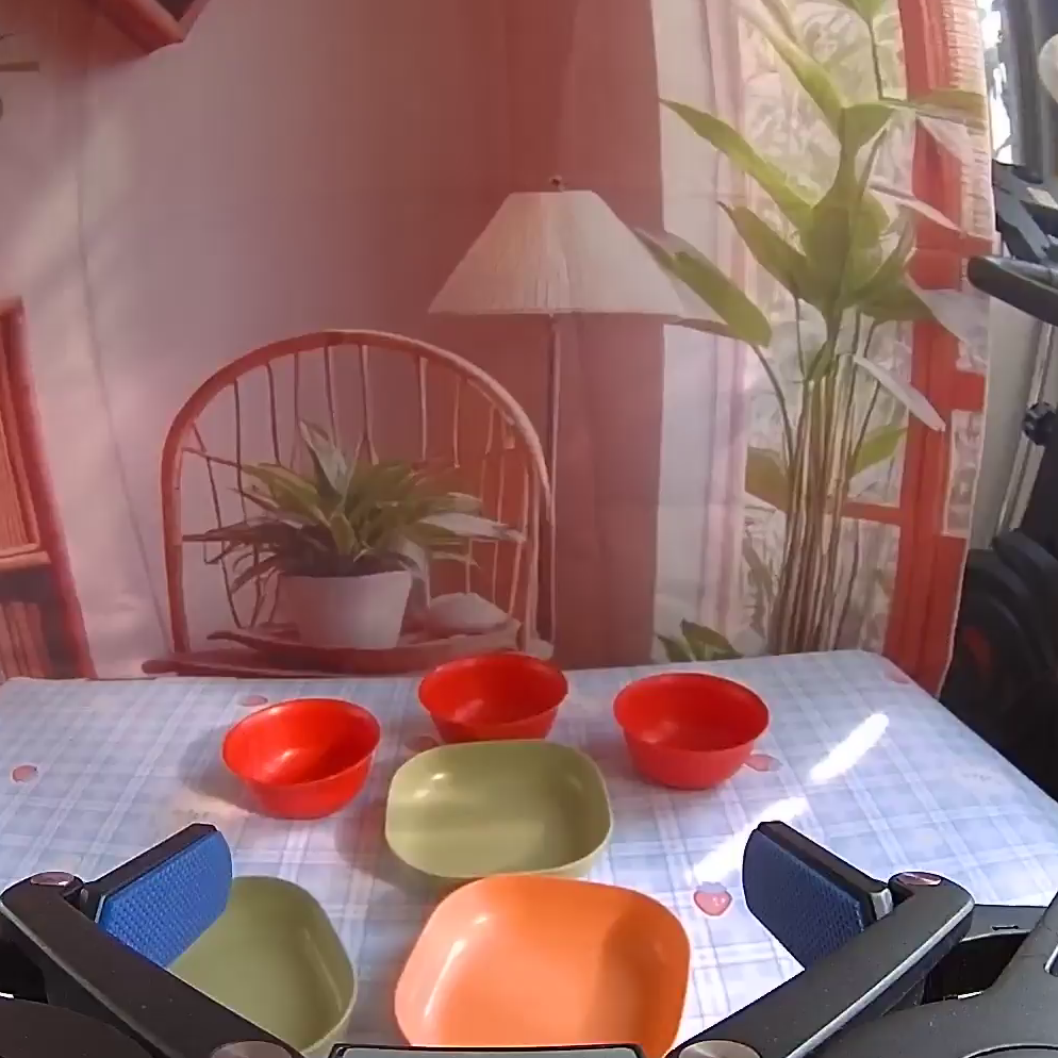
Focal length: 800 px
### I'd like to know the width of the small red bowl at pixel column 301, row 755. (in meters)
Probably around 0.118 m.

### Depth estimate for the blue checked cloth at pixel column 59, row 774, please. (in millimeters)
635 mm, roughly.

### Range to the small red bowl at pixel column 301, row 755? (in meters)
Around 0.637 m.

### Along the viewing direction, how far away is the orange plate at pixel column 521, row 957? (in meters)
Roughly 0.448 m from the viewpoint.

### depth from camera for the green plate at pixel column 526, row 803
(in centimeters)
Depth: 58.6 cm.

